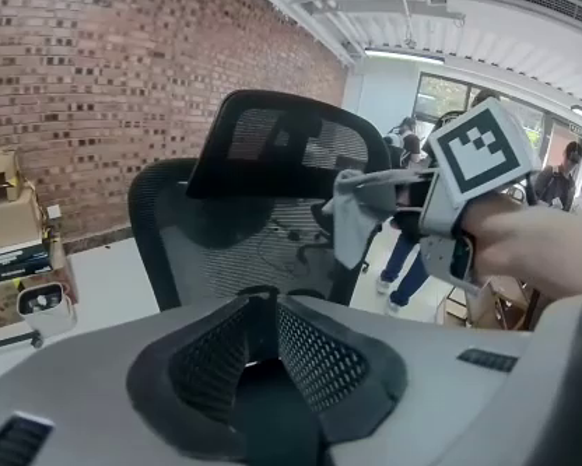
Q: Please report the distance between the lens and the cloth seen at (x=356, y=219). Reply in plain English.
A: From the lens, the cloth seen at (x=356, y=219) is about 0.276 m away.
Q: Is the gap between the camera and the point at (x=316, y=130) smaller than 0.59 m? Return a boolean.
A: true
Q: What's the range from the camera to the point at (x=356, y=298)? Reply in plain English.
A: The camera sees the point at (x=356, y=298) at a depth of 1.688 m.
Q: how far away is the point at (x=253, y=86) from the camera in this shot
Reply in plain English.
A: The point at (x=253, y=86) has a depth from the camera of 1.805 m.
